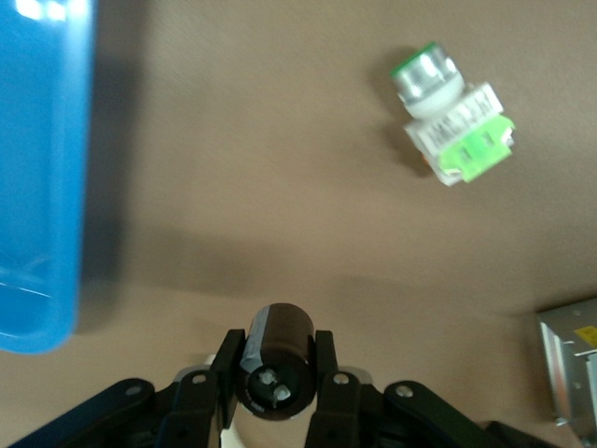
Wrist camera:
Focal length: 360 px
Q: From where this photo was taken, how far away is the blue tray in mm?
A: 181
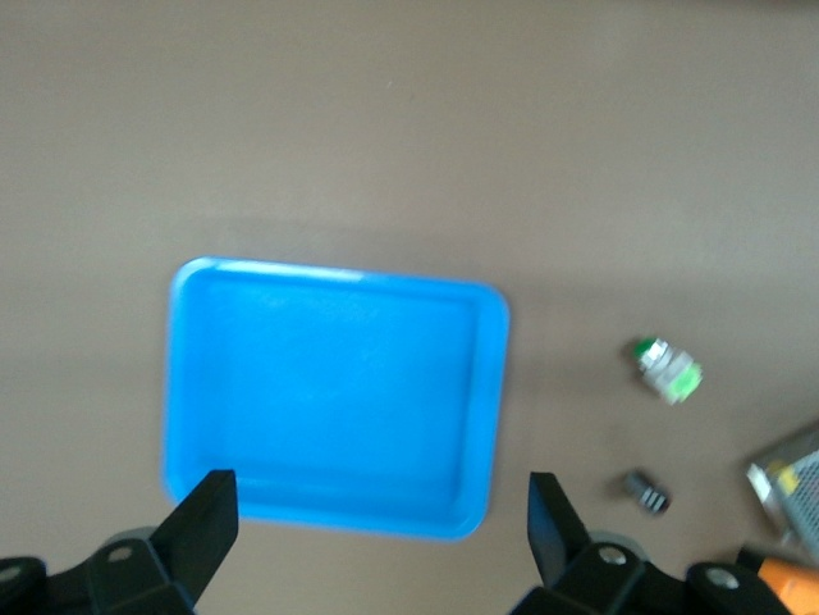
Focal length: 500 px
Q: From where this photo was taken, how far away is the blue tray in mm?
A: 519
